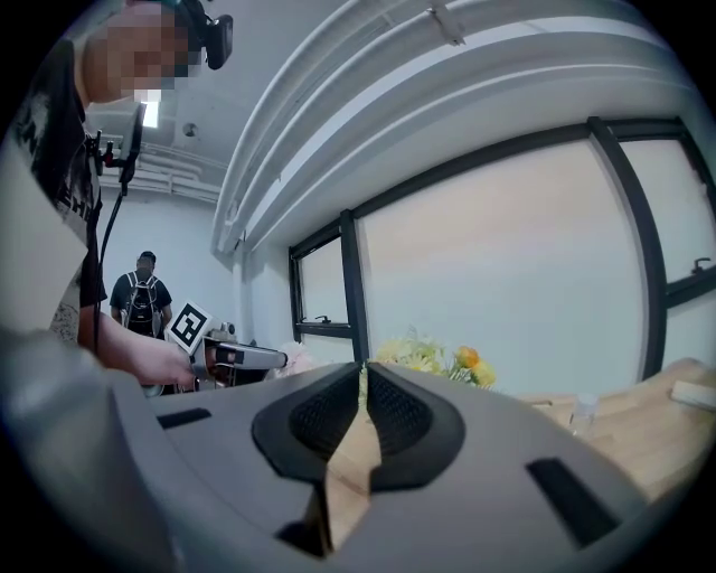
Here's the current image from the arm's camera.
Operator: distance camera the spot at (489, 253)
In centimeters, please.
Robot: roughly 72.2 cm
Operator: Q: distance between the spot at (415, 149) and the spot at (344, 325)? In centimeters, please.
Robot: roughly 122.9 cm
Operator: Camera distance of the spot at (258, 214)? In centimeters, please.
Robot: roughly 158.4 cm
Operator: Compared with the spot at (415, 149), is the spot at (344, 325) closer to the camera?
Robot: no
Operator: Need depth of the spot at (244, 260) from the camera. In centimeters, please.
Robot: roughly 216.4 cm
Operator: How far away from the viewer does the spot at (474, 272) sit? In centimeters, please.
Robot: roughly 77.2 cm
